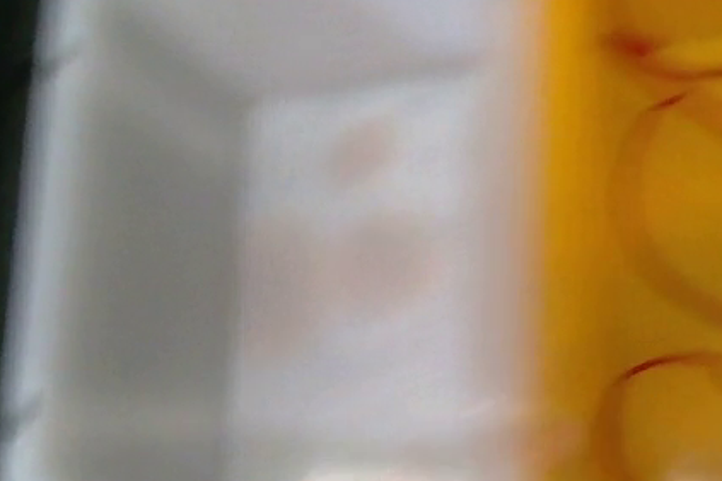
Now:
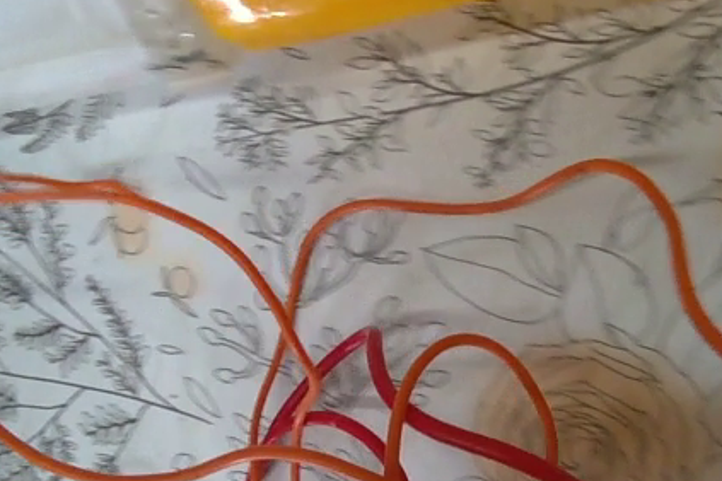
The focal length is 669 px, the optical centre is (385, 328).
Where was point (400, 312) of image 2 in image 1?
out of view
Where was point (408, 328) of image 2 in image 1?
out of view
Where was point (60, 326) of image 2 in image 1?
out of view
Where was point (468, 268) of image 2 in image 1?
out of view
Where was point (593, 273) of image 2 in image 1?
out of view
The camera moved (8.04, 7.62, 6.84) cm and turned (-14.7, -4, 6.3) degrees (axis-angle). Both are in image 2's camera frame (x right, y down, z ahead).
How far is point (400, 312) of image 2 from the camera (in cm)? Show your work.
Same point in image 1: out of view, so can't triangulate
Estimated depth ≈ 12.6 cm
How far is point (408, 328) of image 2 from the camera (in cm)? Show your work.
Same point in image 1: out of view, so can't triangulate
Estimated depth ≈ 12.5 cm
